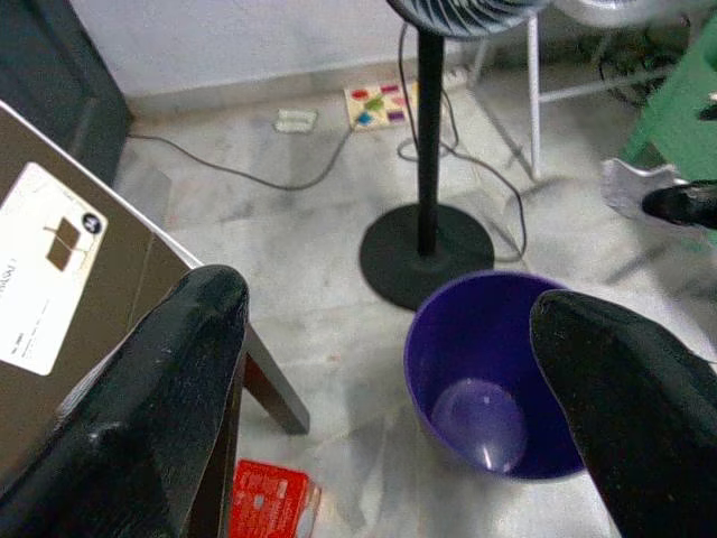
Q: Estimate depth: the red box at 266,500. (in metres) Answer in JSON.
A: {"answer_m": 0.652}
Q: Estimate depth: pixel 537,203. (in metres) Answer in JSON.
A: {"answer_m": 1.061}
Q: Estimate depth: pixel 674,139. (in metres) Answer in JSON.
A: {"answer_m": 0.982}
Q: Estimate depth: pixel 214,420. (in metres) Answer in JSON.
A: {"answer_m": 0.082}
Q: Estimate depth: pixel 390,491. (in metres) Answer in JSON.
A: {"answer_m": 0.766}
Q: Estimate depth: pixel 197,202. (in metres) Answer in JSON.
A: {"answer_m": 1.125}
